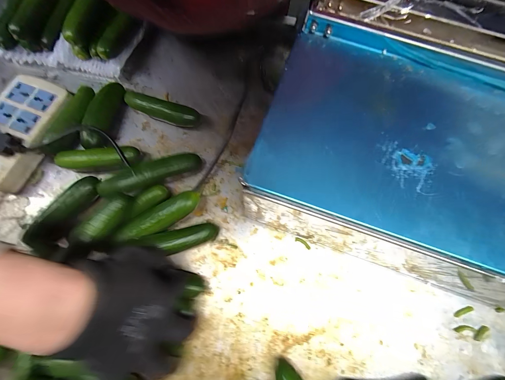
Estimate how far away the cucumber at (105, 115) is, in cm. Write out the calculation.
Edges: (115, 82), (85, 149)
Physical span ≈ 12.1 cm
Span in pixels = sqrt((115 - 85)^2 + (149 - 82)^2) = 73 px
Focal length ≈ 230 px
Distance from the camera = focal length * physical span / span in pixels = 230 * 12.1 / 73 = 38.1 cm
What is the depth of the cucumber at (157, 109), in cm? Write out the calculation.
Edges: (124, 99), (200, 121)
Physical span ≈ 13.3 cm
Span in pixels = sqrt((200 - 124)^2 + (121 - 99)^2) = 79 px
Distance from the camera = focal length * physical span / span in pixels = 230 * 13.3 / 79 = 38.7 cm
